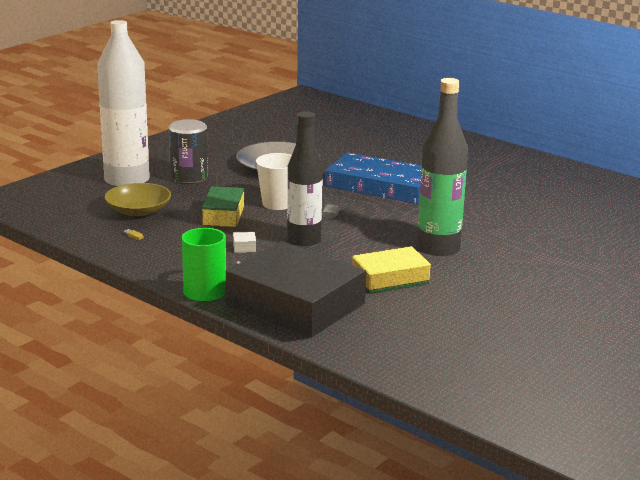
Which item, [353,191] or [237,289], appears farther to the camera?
[353,191]

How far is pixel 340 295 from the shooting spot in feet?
5.900

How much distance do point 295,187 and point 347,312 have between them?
285 mm

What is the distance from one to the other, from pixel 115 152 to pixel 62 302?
1479mm

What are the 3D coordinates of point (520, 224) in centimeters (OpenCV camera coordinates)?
(36.6, -2.8, 215.6)

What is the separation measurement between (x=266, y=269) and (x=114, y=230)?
39.0cm

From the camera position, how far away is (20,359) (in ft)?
10.895

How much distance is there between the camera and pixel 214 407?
10.234 feet

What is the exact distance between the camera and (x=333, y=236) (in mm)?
2093

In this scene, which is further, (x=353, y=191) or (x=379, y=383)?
(x=353, y=191)

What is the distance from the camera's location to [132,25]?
660.2 cm

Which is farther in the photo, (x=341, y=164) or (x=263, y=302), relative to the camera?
(x=341, y=164)

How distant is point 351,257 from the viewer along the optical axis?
6.617 ft

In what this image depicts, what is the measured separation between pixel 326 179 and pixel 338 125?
0.361 meters

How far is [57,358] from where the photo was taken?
3330mm

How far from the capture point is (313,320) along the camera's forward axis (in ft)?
5.757

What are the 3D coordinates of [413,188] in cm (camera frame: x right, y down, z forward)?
(17.6, -9.7, 222.3)
